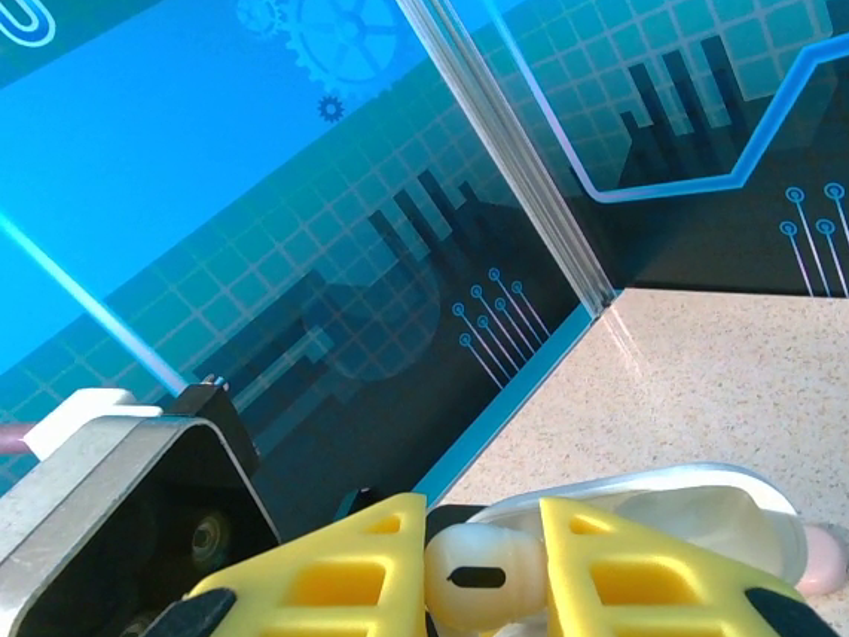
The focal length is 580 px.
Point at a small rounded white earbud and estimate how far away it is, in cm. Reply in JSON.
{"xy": [486, 579], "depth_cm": 7.5}
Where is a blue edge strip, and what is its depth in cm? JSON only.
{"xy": [483, 430], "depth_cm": 77.9}
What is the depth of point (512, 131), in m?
0.779
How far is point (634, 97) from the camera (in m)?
0.622
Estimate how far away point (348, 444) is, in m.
0.714
